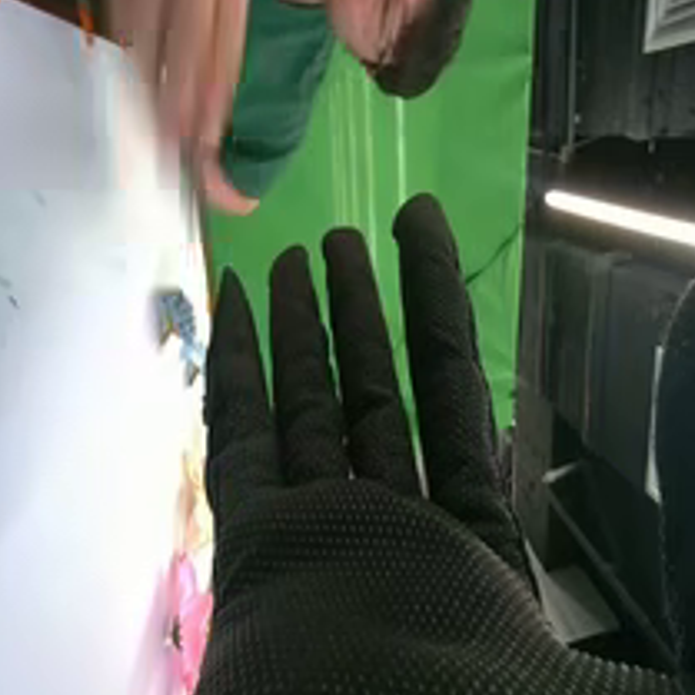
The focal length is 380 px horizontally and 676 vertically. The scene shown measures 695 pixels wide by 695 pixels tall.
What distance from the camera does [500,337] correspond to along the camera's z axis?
1517 mm

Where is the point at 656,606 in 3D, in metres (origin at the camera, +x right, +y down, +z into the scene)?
(1.711, 0.808, 2.083)

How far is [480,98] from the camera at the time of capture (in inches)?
53.07

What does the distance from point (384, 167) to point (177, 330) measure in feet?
3.758

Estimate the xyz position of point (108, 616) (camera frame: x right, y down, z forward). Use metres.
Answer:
(-0.134, 0.085, 0.207)

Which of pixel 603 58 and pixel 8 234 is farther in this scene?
pixel 603 58

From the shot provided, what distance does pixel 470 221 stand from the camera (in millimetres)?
1429

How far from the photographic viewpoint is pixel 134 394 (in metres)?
0.257

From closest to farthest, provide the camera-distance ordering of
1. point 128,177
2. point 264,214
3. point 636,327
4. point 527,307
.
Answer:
point 128,177
point 264,214
point 636,327
point 527,307

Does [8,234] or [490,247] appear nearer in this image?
[8,234]

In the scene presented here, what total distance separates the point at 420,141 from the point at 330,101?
1.096 feet

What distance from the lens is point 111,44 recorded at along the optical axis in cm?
26.1

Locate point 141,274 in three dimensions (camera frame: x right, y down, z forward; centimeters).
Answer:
(-15.7, -3.1, 28.2)

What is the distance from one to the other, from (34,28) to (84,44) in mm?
46

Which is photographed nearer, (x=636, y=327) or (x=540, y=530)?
(x=636, y=327)

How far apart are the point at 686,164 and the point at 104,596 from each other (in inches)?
90.82

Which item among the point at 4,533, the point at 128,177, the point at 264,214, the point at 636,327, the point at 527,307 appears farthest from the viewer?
the point at 527,307

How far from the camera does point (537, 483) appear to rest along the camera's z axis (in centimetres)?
285.5

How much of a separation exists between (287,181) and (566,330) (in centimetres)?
180.6

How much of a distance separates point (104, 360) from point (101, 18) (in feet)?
0.438

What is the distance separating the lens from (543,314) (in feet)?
7.982

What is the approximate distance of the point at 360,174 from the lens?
53.32 inches

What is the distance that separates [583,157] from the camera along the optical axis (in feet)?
7.086
